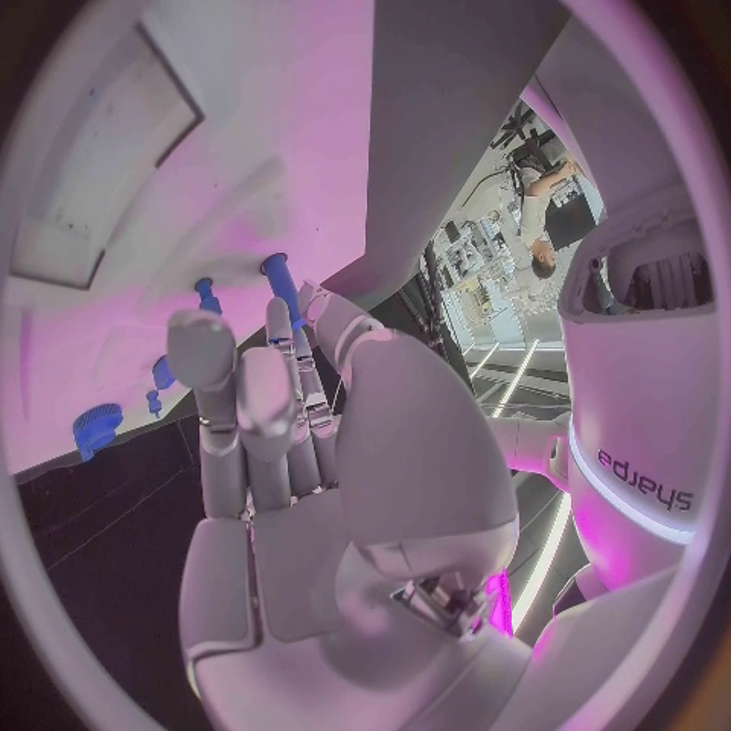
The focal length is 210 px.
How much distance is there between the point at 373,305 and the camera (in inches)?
24.19

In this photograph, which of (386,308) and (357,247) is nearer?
(357,247)

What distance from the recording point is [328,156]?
0.088m

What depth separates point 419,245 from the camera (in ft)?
1.128

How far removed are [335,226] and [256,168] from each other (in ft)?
0.295

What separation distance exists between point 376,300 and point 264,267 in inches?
18.72

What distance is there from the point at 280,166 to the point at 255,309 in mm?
128

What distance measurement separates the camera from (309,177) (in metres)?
0.095

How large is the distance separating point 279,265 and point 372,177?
0.274 ft

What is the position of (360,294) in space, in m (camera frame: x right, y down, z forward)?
(0.004, -0.114, 0.408)

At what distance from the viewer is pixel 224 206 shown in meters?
0.074

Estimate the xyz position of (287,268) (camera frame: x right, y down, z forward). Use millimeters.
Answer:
(-50, -54, 133)

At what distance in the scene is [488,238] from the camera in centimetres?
251.5

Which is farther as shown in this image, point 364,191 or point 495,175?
point 495,175

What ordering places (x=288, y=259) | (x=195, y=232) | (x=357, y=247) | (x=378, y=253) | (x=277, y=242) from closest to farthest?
(x=195, y=232) < (x=277, y=242) < (x=288, y=259) < (x=357, y=247) < (x=378, y=253)

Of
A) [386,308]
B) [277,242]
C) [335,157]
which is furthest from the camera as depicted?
[386,308]

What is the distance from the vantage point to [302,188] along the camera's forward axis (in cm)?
9.8

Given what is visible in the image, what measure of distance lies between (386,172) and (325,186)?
0.172 feet

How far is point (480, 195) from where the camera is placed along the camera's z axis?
1794mm

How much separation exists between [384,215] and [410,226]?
7.8cm

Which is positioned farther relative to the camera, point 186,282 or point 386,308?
point 386,308

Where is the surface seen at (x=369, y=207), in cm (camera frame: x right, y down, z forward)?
(0.9, -10.9, 15.8)

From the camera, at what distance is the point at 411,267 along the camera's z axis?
0.479 meters
